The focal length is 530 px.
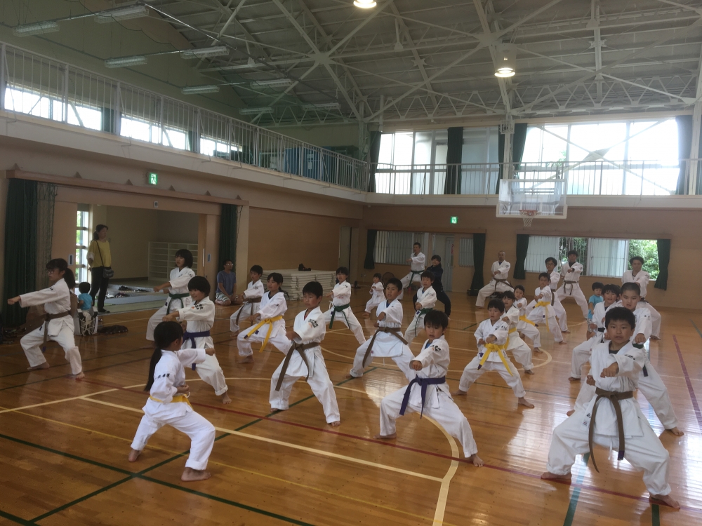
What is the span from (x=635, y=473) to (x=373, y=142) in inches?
588

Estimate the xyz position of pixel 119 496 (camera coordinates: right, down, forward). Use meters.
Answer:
(-1.40, 1.41, 3.18)

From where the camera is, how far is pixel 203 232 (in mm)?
12188

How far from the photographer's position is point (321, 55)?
13.9 meters

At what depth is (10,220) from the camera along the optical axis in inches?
312

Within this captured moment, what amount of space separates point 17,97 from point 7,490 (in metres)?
10.3

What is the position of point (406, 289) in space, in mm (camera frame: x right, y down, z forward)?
(1729, 816, 16312)

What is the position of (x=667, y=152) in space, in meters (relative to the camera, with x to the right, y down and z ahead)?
(8.84, -3.09, 14.71)

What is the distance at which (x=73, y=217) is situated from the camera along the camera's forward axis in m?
8.93

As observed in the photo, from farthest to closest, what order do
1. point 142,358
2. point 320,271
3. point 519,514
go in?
1. point 320,271
2. point 142,358
3. point 519,514

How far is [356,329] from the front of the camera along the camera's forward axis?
752cm

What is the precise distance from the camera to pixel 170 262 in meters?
17.2

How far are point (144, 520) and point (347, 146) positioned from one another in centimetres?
1575

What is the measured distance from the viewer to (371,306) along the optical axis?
9.59 m

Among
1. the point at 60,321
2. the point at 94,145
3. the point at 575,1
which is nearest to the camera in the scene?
the point at 60,321

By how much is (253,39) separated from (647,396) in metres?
14.1

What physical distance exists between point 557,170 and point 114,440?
1358 centimetres

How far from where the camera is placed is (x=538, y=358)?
781cm

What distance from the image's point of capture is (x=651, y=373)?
185 inches

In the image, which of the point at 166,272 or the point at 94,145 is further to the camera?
the point at 166,272

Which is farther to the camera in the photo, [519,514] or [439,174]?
[439,174]

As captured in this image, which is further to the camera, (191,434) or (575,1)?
(575,1)

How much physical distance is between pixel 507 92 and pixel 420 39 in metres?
3.04
